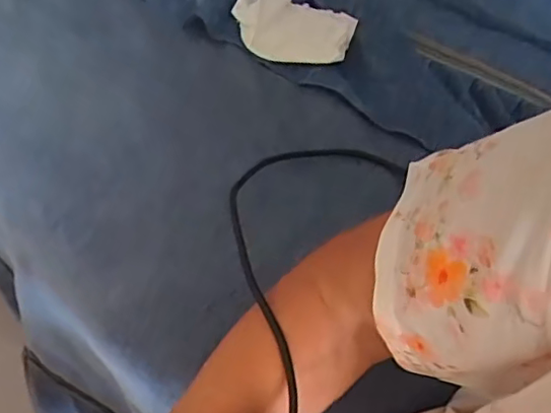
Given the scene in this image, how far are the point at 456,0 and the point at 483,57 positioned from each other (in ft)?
0.314

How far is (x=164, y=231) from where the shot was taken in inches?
17.52

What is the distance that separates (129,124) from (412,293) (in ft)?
1.012

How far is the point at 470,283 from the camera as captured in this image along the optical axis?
250mm

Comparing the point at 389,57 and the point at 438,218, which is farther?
the point at 389,57

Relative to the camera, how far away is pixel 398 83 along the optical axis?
0.574 meters

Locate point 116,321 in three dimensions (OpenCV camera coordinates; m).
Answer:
(-0.113, 0.081, 0.413)

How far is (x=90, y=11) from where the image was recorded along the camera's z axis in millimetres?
570

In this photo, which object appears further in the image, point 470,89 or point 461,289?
point 470,89

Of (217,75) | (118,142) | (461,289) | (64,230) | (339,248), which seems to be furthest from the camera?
(217,75)

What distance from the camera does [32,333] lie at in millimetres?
535

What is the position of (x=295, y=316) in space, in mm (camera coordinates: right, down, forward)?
(11, 63, 342)

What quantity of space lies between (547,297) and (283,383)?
0.499 feet

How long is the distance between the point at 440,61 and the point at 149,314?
0.391m

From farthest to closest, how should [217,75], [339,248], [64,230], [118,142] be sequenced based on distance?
1. [217,75]
2. [118,142]
3. [64,230]
4. [339,248]

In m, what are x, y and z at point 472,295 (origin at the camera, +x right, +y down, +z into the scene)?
(0.081, 0.037, 0.249)

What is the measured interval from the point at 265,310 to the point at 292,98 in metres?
0.259

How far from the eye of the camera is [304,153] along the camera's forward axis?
1.632 ft

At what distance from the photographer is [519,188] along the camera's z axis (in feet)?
0.746

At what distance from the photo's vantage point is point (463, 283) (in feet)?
0.834

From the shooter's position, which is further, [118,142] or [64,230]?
[118,142]

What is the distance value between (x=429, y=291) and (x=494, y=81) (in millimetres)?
378

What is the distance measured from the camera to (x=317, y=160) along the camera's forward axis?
498 millimetres
